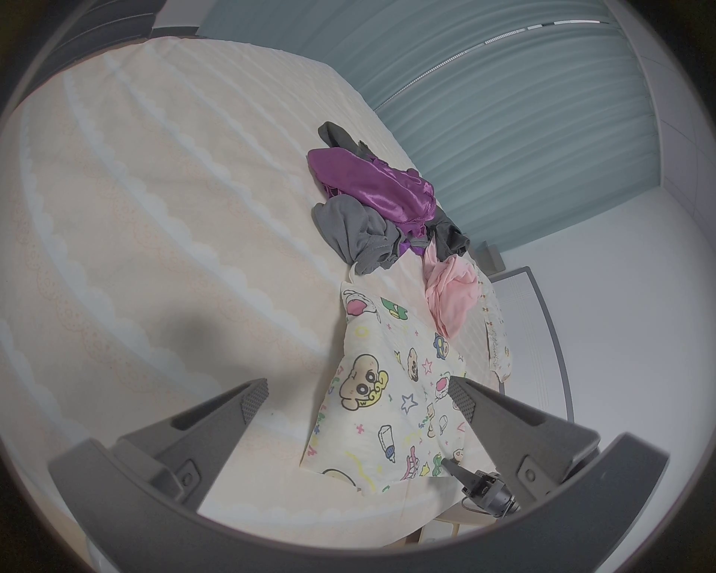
### Compute the depth of the surface at (x=198, y=393) in camera coordinates. Answer in a sentence.
The distance between the lens and the surface at (x=198, y=393) is 0.09 m.

### Between the surface at (x=443, y=255) and the surface at (x=426, y=131), how far is it? Answer in a sentence.
The 3D distance between the surface at (x=426, y=131) and the surface at (x=443, y=255) comes to 1.15 m.

### Which lies at the greater depth: the surface at (x=313, y=248) or the surface at (x=426, y=131)? Answer in a sentence.
Of the two, the surface at (x=313, y=248) and the surface at (x=426, y=131), the farther is the surface at (x=426, y=131).

### What is the direct line distance between the surface at (x=313, y=248) and the surface at (x=226, y=307)? Answer in a sentence.
The surface at (x=226, y=307) lies at a distance from the surface at (x=313, y=248) of about 0.11 m.

### Of the surface at (x=293, y=139) and the surface at (x=443, y=255), is the latter farther from the camera? Yes or no?
Yes

### Of the two, the surface at (x=507, y=290) and the surface at (x=226, y=307), which one is farther back? Answer in a sentence.
In terms of distance to the camera, between the surface at (x=507, y=290) and the surface at (x=226, y=307) the larger belongs to the surface at (x=507, y=290).

